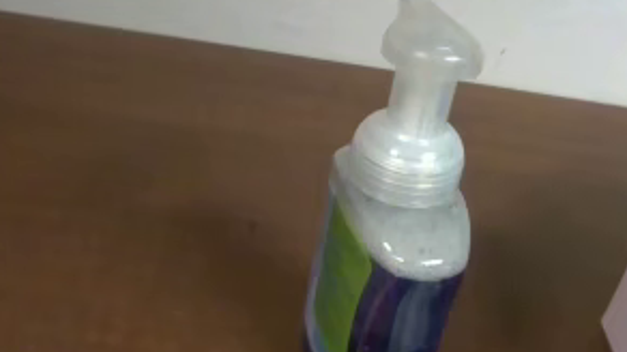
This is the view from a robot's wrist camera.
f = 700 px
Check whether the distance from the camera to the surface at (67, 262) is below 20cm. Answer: No.
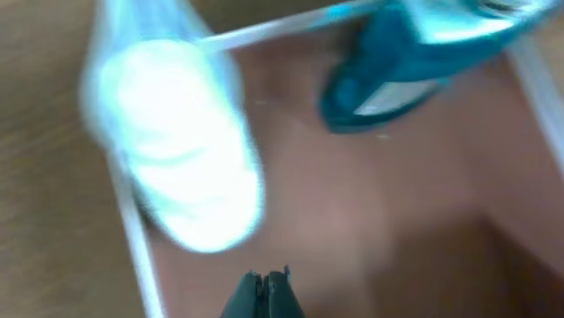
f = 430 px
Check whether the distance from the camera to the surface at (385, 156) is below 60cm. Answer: Yes.
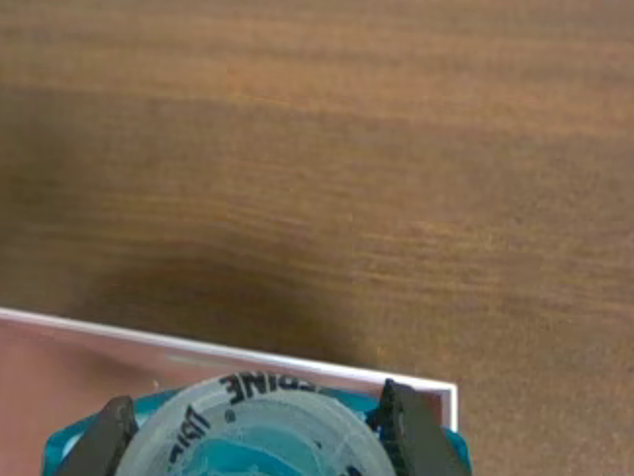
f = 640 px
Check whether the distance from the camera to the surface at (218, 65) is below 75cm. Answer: Yes.
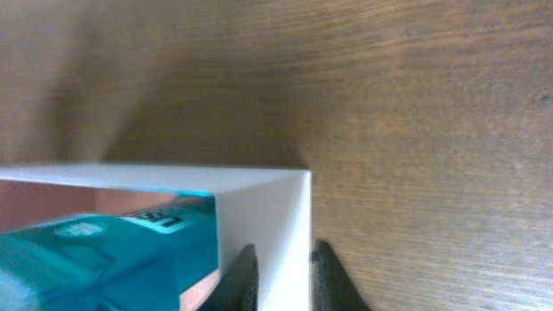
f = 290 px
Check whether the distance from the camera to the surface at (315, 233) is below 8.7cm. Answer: No.
